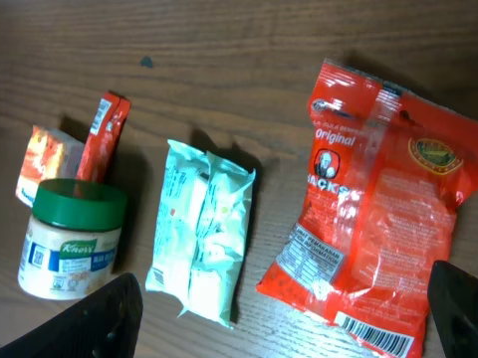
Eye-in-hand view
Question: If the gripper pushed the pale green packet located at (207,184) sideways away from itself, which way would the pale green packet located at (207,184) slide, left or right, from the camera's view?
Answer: left

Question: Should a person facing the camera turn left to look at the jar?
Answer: no

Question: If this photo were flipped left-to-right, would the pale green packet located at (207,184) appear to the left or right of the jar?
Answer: left

